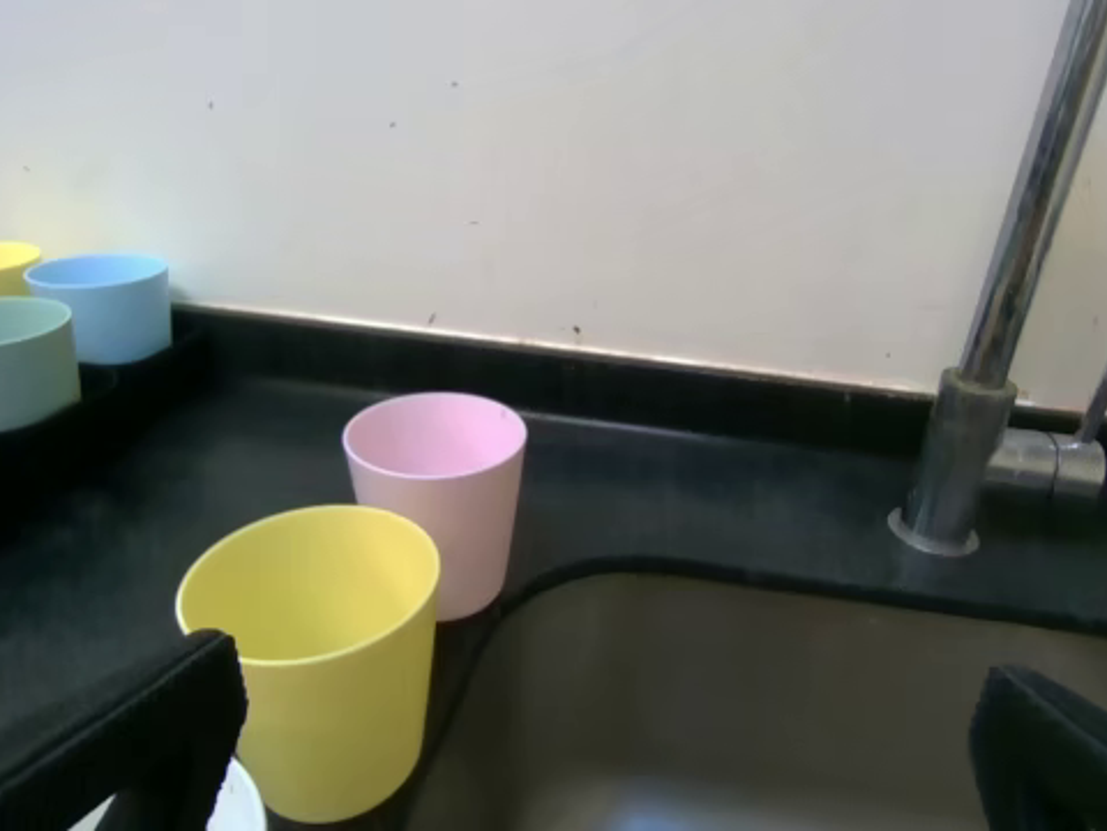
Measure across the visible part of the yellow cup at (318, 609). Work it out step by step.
True size ≈ 10.1 cm
Opposite edges: (275, 515), (398, 784)
Apparent size = √((398 − 275)² + (784 − 515)²) = 296 px
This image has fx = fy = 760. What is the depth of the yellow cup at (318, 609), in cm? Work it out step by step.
Depth = focal length × true size / apparent size = 760 × 10.1 / 296 = 25.9 cm
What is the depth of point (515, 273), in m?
0.495
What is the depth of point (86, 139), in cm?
49.6
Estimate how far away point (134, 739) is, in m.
0.076
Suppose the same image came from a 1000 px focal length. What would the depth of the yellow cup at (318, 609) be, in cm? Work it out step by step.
Depth = focal length × true size / apparent size = 1000 × 10.1 / 296 = 34.1 cm
